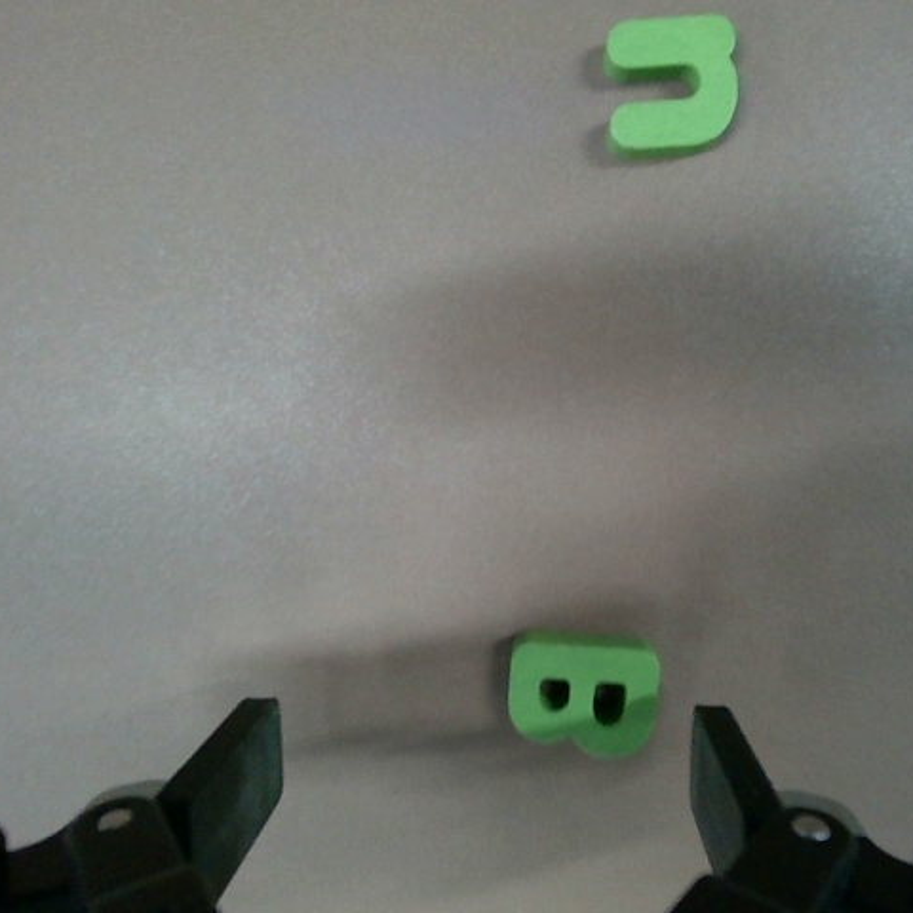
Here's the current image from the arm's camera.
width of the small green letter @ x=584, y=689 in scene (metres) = 0.033
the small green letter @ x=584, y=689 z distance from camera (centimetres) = 15.9
